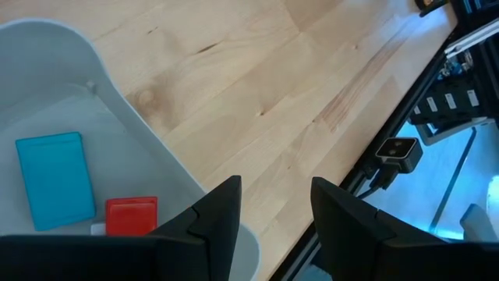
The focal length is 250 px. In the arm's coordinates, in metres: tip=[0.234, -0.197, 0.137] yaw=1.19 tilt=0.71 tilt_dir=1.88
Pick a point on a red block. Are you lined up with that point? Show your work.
Red block: pixel (131, 216)
Spot straight below the gripper: (190, 175)
Offset right in the picture ≈ -0.041 m
Offset up in the picture ≈ -0.029 m
Picture right, in the arm's axes = (cos(yaw), sin(yaw)) = (cos(1.19), sin(1.19)) = (0.372, 0.928)
Picture up, in the arm's axes = (-sin(yaw), cos(yaw)) = (-0.928, 0.372)
Move = offset right · picture right + offset up · picture up = -0.041 · (0.372, 0.928) + (-0.029) · (-0.928, 0.372) = (0.012, -0.049) m
New position = tip + move = (0.234, -0.197) + (0.012, -0.049) = (0.246, -0.246) m
Distance to move = √(0.012² + (-0.049)²) = 0.050 m
Lined up (within 0.02 m)? 0.050 ≥ 0.02, so no
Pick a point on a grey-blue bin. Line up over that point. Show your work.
Grey-blue bin: pixel (137, 121)
Spot straight below the gripper: (190, 175)
Offset right in the picture ≈ -0.041 m
Offset up in the picture ≈ 0.037 m
Picture right, in the arm's axes = (cos(yaw), sin(yaw)) = (cos(1.19), sin(1.19)) = (0.372, 0.928)
Picture up, in the arm's axes = (-sin(yaw), cos(yaw)) = (-0.928, 0.372)
Move = offset right · picture right + offset up · picture up = -0.041 · (0.372, 0.928) + 0.037 · (-0.928, 0.372) = (-0.050, -0.024) m
New position = tip + move = (0.234, -0.197) + (-0.050, -0.024) = (0.184, -0.221) m
Distance to move = √((-0.050)² + (-0.024)²) = 0.055 m
Already lined up (within 0.02 m)? 0.055 ≥ 0.02, so no
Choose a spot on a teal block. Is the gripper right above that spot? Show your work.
Teal block: pixel (51, 179)
Spot straight below the gripper: (190, 175)
Offset right in the picture ≈ -0.089 m
Offset up in the picture ≈ -0.001 m
Picture right, in the arm's axes = (cos(yaw), sin(yaw)) = (cos(1.19), sin(1.19)) = (0.372, 0.928)
Picture up, in the arm's axes = (-sin(yaw), cos(yaw)) = (-0.928, 0.372)
Move = offset right · picture right + offset up · picture up = -0.089 · (0.372, 0.928) + (-0.001) · (-0.928, 0.372) = (-0.032, -0.083) m
New position = tip + move = (0.234, -0.197) + (-0.032, -0.083) = (0.202, -0.280) m
Distance to move = √((-0.032)² + (-0.083)²) = 0.089 m
Lined up (within 0.02 m)? 0.089 ≥ 0.02, so no
